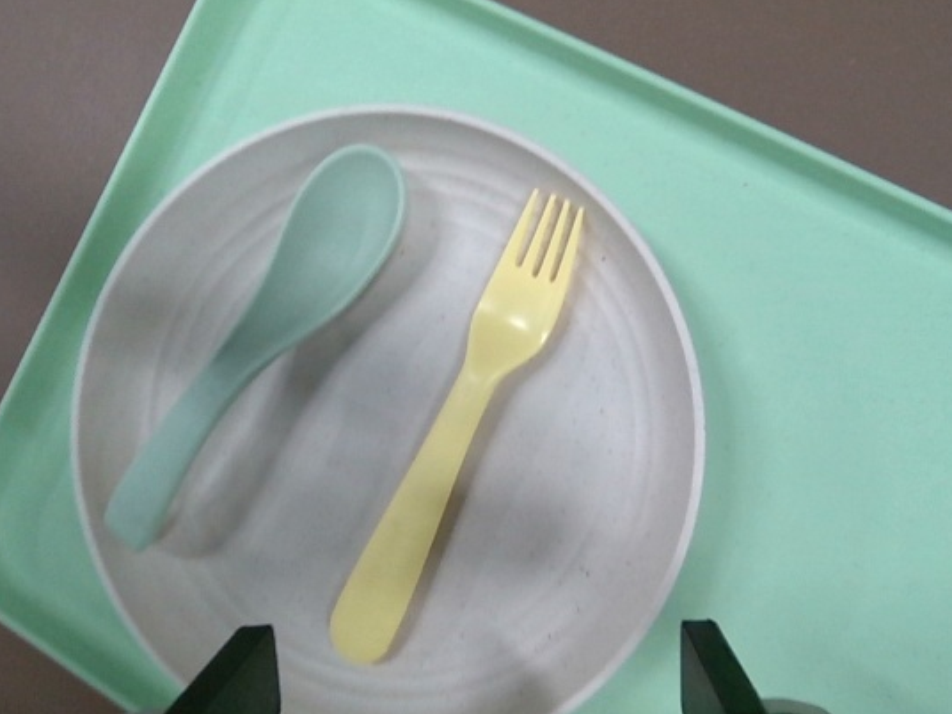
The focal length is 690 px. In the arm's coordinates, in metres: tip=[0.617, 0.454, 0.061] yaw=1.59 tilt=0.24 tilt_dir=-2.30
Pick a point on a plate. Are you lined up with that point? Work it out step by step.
Plate: pixel (576, 585)
Where the gripper would land: (522, 586)
Error right in the picture ~ 0.017 m
Error up in the picture ~ 0.001 m
Picture right, in the arm's axes = (cos(yaw), sin(yaw)) = (cos(1.59), sin(1.59)) = (-0.019, 1.000)
Picture up, in the arm's axes = (-sin(yaw), cos(yaw)) = (-1.000, -0.019)
Move = error right * picture right + error up * picture up = 0.017 * (-0.019, 1.000) + 0.001 * (-1.000, -0.019) = (-0.001, 0.017) m
Goal = tip + move = (0.617, 0.454) + (-0.001, 0.017) = (0.616, 0.471) m
Distance to move = sqrt((-0.001)**2 + 0.017**2) = 0.017 m
Lined up (within 0.02 m)? 0.017 < 0.02, so yes
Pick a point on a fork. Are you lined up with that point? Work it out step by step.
Fork: pixel (460, 425)
Where the gripper would land: (522, 586)
Error right in the picture ~ -0.017 m
Error up in the picture ~ 0.051 m
Picture right, in the arm's axes = (cos(yaw), sin(yaw)) = (cos(1.59), sin(1.59)) = (-0.019, 1.000)
Picture up, in the arm's axes = (-sin(yaw), cos(yaw)) = (-1.000, -0.019)
Move = error right * picture right + error up * picture up = -0.017 * (-0.019, 1.000) + 0.051 * (-1.000, -0.019) = (-0.051, -0.018) m
Goal = tip + move = (0.617, 0.454) + (-0.051, -0.018) = (0.566, 0.436) m
Distance to move = sqrt((-0.051)**2 + (-0.018)**2) = 0.054 m
Lined up (within 0.02 m)? 0.054 >= 0.02, so no
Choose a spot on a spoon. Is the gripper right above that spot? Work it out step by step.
Spoon: pixel (254, 341)
Where the gripper would land: (522, 586)
Error right in the picture ~ -0.079 m
Error up in the picture ~ 0.078 m
Picture right, in the arm's axes = (cos(yaw), sin(yaw)) = (cos(1.59), sin(1.59)) = (-0.019, 1.000)
Picture up, in the arm's axes = (-sin(yaw), cos(yaw)) = (-1.000, -0.019)
Move = error right * picture right + error up * picture up = -0.079 * (-0.019, 1.000) + 0.078 * (-1.000, -0.019) = (-0.076, -0.080) m
Goal = tip + move = (0.617, 0.454) + (-0.076, -0.080) = (0.541, 0.374) m
Distance to move = sqrt((-0.076)**2 + (-0.080)**2) = 0.110 m
Lined up (within 0.02 m)? 0.110 >= 0.02, so no
